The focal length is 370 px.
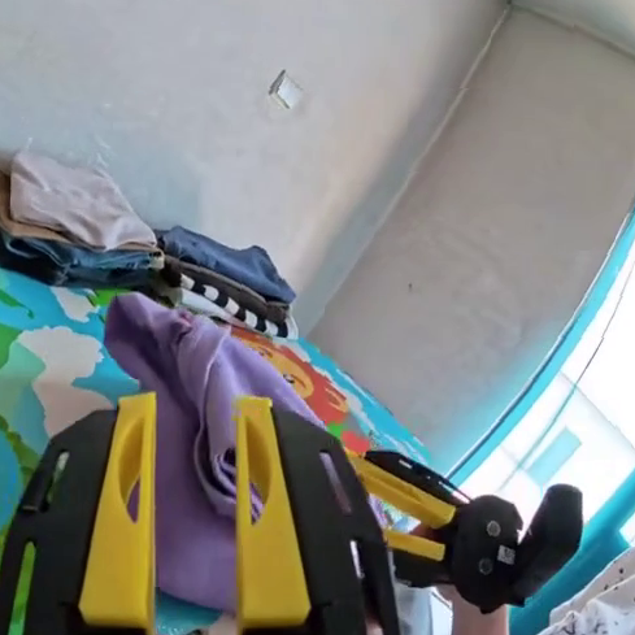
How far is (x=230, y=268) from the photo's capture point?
3.606 feet

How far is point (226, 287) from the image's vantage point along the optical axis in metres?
1.075

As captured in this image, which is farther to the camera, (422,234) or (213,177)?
(422,234)

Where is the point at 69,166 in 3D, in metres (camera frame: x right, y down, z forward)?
(-0.718, -0.511, 0.925)

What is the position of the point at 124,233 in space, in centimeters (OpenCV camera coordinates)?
(-44.6, -22.0, 79.1)

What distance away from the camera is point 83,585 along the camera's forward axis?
0.151 ft

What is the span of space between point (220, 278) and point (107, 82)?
0.722 meters

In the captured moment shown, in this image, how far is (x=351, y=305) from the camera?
2.476m

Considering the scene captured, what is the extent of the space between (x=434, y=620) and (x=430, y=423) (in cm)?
162.9

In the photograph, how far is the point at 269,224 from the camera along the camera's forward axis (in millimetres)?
1758

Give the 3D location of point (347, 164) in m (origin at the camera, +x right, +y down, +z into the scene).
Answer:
(0.189, -0.806, 1.925)

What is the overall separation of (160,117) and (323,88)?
0.785 metres

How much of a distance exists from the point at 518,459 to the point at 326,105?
223.4 centimetres

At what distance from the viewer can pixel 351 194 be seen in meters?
2.082

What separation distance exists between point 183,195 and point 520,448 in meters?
2.340

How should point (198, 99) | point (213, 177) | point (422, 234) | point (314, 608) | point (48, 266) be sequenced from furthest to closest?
point (422, 234) → point (213, 177) → point (198, 99) → point (48, 266) → point (314, 608)

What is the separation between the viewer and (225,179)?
56.66 inches

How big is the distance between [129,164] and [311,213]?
1015 millimetres

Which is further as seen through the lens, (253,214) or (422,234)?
(422,234)

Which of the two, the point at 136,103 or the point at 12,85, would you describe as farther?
the point at 136,103

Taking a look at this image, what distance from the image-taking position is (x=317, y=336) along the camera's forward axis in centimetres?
254.3

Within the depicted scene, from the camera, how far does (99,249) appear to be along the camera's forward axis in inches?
28.36

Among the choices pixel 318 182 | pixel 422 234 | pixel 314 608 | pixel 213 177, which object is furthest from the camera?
pixel 422 234
